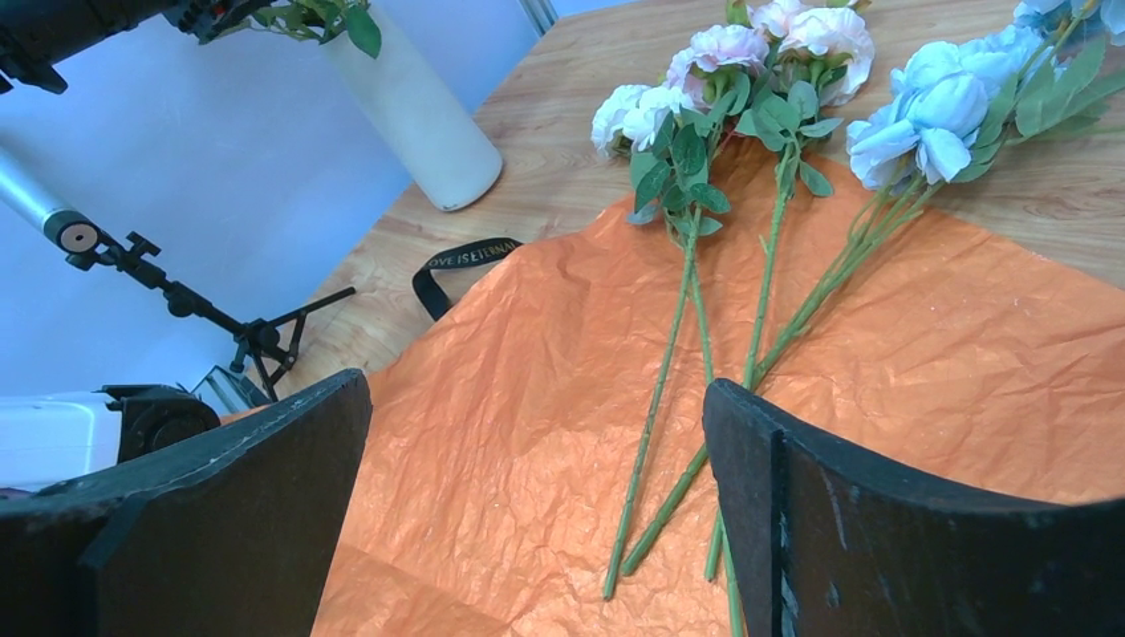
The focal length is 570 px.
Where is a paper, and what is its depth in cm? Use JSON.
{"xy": [954, 365], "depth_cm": 29.1}
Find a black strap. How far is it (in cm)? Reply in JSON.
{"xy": [486, 251], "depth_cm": 56.6}
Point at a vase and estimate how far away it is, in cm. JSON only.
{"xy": [443, 149], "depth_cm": 61.1}
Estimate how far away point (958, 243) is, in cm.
33.1
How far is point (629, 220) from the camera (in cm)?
46.8
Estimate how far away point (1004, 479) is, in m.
0.241
